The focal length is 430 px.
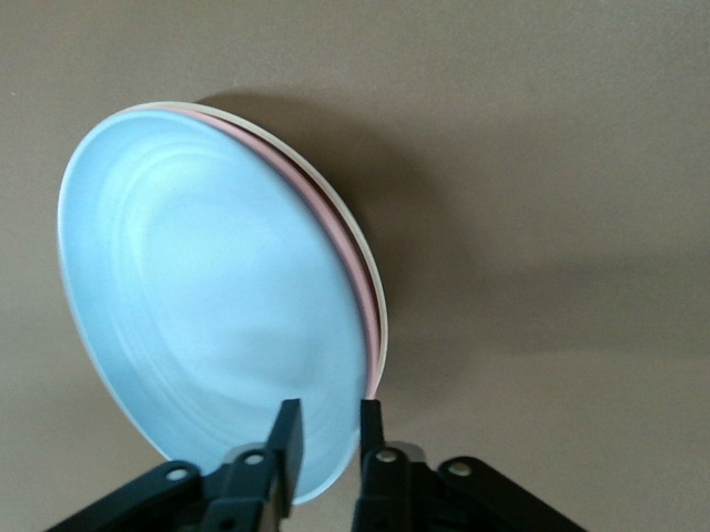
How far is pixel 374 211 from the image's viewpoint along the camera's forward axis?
0.661 ft

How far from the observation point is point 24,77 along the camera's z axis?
244 mm

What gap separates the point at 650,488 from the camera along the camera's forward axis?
0.21 metres

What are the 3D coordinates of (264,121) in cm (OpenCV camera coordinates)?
(-4.4, -7.0, 20.3)

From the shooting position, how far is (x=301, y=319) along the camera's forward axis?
20.7 cm

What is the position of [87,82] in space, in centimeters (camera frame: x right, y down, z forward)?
(-14.7, -10.0, 23.0)

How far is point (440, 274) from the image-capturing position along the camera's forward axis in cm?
20.3

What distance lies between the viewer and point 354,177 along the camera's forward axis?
0.650 ft

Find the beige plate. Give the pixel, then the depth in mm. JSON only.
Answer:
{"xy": [378, 289], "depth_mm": 180}

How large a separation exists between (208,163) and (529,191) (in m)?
0.14

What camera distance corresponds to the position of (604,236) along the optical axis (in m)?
0.17

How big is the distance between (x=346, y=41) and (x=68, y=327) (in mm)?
288

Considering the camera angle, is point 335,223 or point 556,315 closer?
point 335,223

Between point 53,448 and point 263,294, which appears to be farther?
point 53,448

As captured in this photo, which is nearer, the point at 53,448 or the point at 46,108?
the point at 46,108

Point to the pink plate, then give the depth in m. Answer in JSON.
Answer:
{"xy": [353, 273], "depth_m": 0.168}

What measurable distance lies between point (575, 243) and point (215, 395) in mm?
201

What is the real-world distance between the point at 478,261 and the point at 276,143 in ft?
0.35

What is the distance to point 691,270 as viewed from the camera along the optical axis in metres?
0.17
